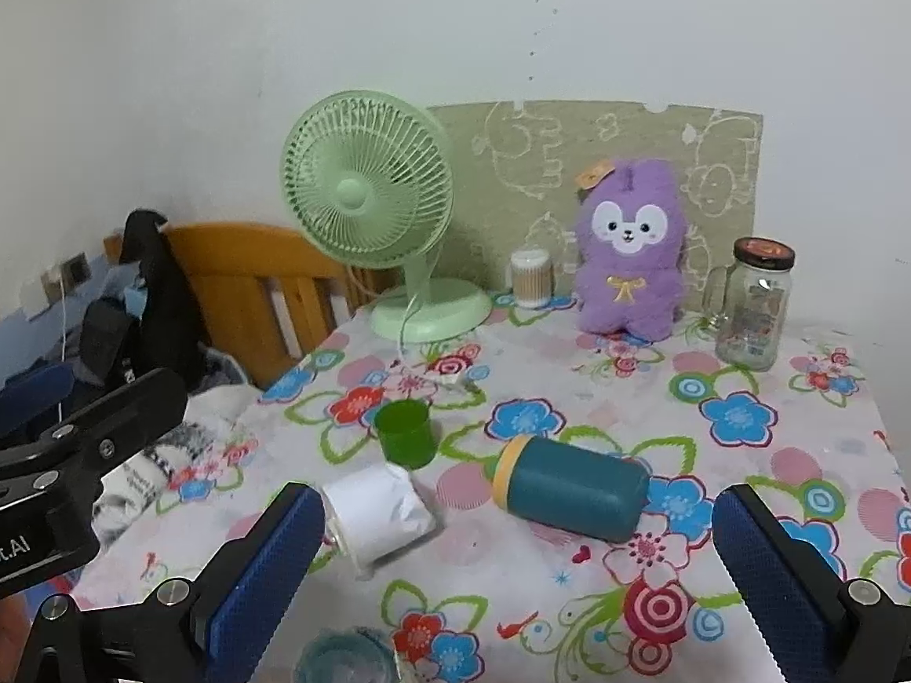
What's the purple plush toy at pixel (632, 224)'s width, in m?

About 0.122 meters

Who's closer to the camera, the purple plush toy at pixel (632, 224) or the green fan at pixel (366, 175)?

The green fan

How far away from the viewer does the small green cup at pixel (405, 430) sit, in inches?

About 17.2 inches

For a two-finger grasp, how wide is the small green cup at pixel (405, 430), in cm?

About 4.8 centimeters

